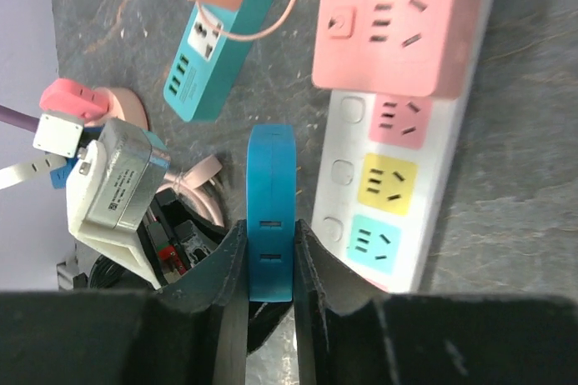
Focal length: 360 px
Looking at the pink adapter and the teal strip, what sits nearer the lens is the pink adapter.
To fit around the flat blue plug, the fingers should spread 0.017 m.
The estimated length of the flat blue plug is 0.067 m.
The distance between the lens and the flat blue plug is 0.123 m.
